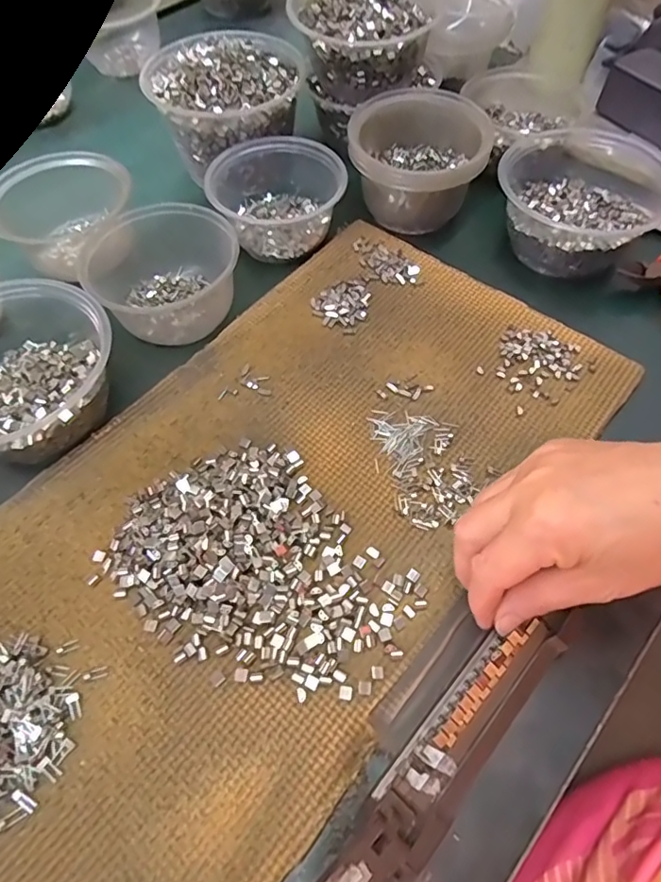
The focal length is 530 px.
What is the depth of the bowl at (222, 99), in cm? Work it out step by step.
Edge pixels: (167, 126), (299, 51)
Physical size ≈ 14.3 cm
Size in the image = sqrt((299 - 167)^2 + (126 - 51)^2) = 152 px
Depth = focal length * physical size / size in the image = 530 * 14.3 / 152 = 49.9 cm
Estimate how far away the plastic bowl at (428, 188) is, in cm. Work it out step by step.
Edge pixels: (347, 143), (493, 143)
Physical size ≈ 12.7 cm
Size in the image = 493 - 347 = 146 px
Depth = focal length * physical size / size in the image = 530 * 12.7 / 146 = 46.1 cm
